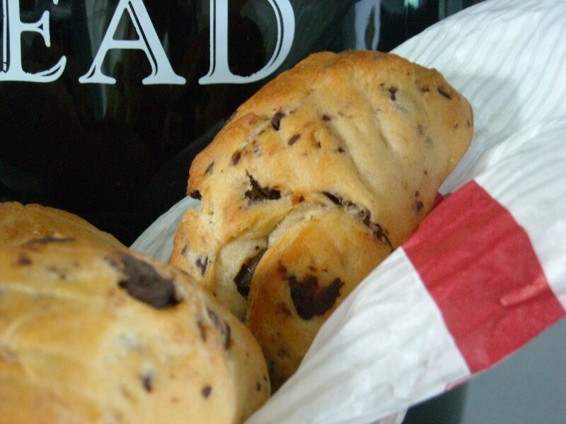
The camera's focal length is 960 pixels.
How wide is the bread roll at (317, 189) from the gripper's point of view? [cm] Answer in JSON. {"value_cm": 6.7}
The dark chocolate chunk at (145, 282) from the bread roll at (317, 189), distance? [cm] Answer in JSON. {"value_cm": 8.2}
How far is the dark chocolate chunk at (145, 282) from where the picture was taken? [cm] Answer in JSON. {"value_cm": 23.9}
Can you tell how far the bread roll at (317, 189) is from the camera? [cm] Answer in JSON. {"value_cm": 30.4}
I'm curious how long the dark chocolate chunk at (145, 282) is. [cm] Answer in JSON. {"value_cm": 2.0}
